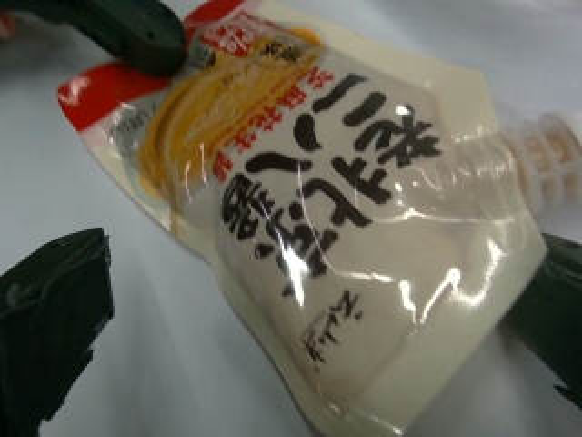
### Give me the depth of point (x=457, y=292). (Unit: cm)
Roughly 8.5 centimetres

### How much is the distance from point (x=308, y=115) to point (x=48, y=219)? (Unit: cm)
Roughly 10.7 centimetres

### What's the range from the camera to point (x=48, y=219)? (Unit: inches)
Roughly 5.7 inches

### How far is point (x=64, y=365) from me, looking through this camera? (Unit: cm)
Roughly 6.6 centimetres

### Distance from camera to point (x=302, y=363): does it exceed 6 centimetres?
Yes

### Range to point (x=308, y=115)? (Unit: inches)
Roughly 4.3 inches

